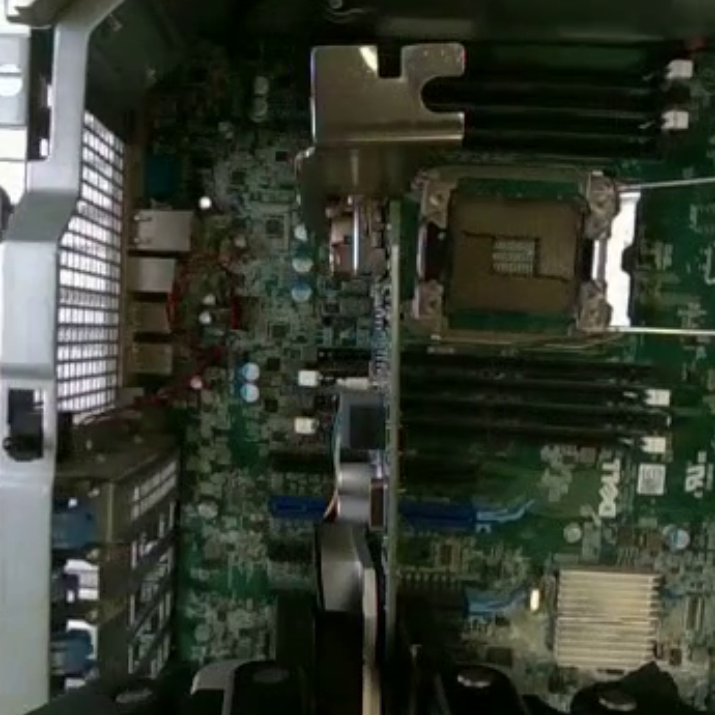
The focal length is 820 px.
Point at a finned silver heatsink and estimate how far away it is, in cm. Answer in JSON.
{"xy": [604, 614], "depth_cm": 35.8}
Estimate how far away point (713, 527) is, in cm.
35.6
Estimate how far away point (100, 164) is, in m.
0.30
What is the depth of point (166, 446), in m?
0.34
